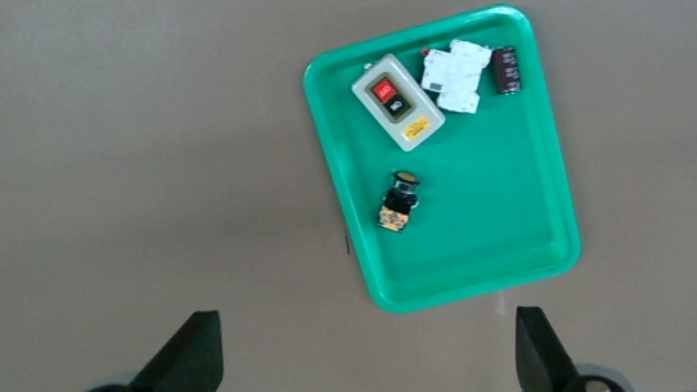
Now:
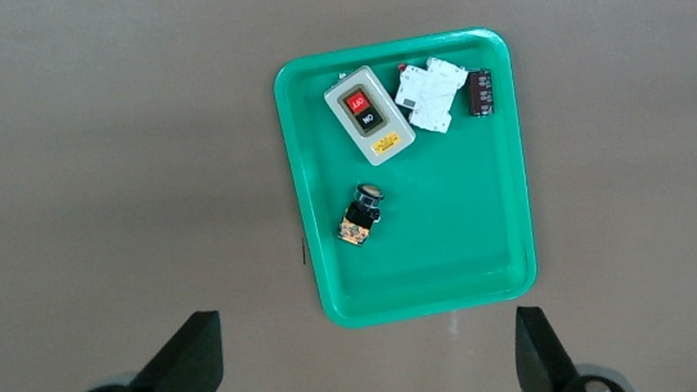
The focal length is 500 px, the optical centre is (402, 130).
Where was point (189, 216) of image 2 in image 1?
[235, 215]
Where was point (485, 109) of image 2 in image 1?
[512, 86]
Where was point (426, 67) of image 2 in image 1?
[449, 49]
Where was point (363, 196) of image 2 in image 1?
[399, 182]
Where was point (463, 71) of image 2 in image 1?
[487, 50]
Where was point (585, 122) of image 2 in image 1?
[618, 90]
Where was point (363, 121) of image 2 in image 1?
[391, 108]
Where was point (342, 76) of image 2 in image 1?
[367, 66]
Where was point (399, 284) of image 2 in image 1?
[443, 268]
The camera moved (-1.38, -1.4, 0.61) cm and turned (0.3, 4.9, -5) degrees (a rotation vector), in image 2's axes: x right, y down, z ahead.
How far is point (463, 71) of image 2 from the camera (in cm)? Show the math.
Same point in image 1: (487, 50)
Lens distortion: small
Without the rotation = (487, 50) rotated by (-0.3, -4.9, 5) degrees = (450, 59)
Parallax in x = 450 − 463 = -13 px
Pixels from centre = 450 − 402 = 48 px
Depth = (focal length × move right − pixels from centre × move ahead) ÷ parallax = (500 × (-1.38) − 48 × 0.61) ÷ (-13) = (-690 − 29.28) ÷ (-13) = -719.28 ÷ (-13) = 55.3 cm
